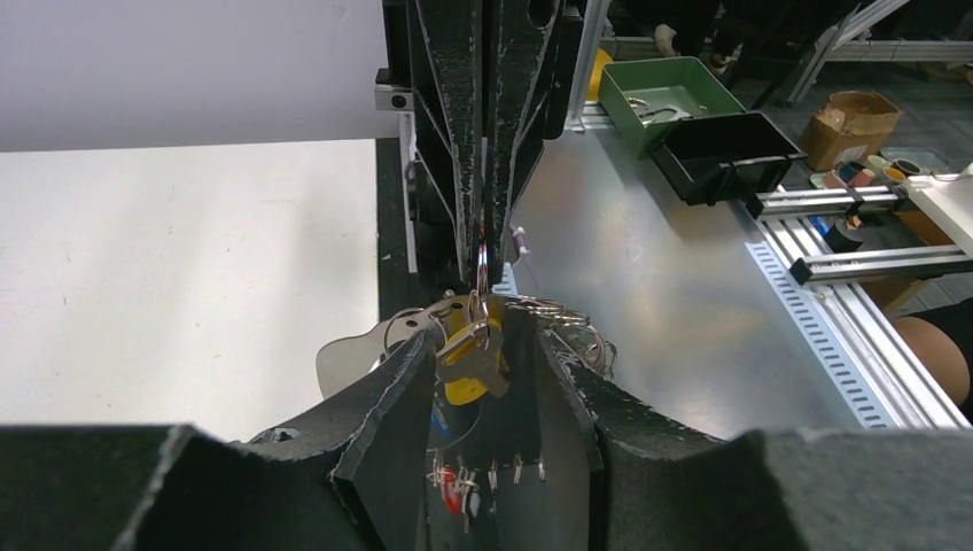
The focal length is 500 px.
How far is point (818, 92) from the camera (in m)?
2.964
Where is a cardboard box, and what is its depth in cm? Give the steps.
Position in the image: (849, 129)
Edges: (814, 169), (879, 95)
Span in pixels = √((879 - 814)² + (169 - 95)²) = 98 px
True span ≈ 49.1 cm
Distance from the camera = focal length × true span / span in pixels = 500 × 49.1 / 98 = 250.5 cm
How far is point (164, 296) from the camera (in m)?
0.566
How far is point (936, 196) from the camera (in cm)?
74.6
